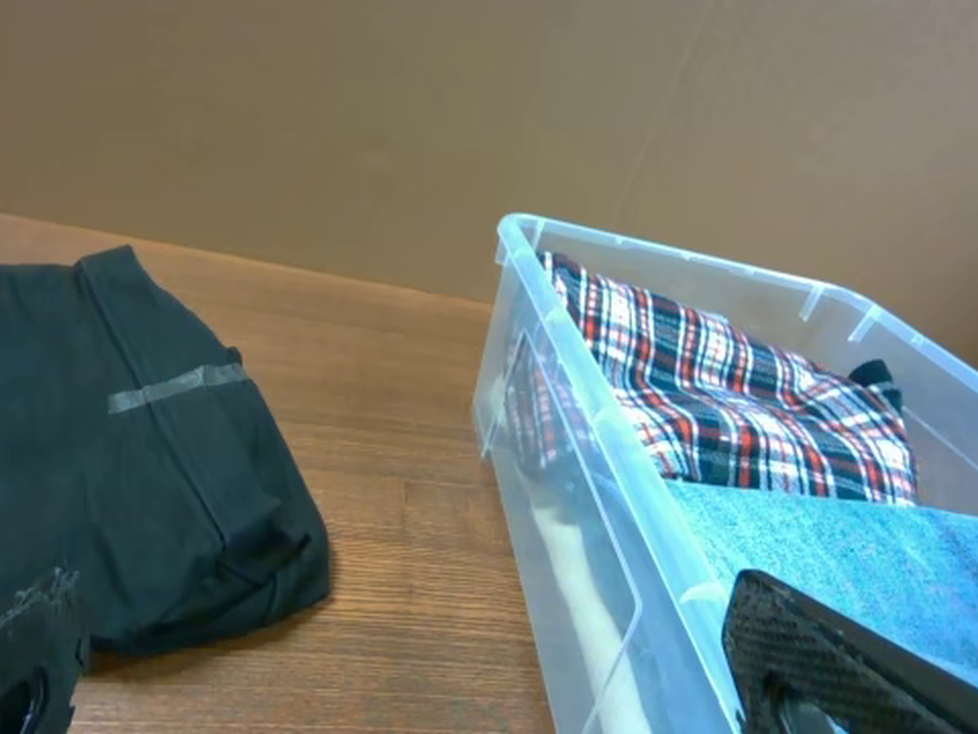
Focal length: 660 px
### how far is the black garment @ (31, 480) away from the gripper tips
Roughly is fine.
About 24 cm

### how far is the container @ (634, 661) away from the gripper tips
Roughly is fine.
About 15 cm

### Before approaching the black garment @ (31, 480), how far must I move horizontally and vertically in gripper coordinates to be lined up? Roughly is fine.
Left 16 cm, down 9 cm

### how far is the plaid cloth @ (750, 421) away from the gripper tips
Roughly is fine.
About 31 cm

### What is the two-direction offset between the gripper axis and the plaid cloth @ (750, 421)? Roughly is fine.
Right 18 cm, down 11 cm

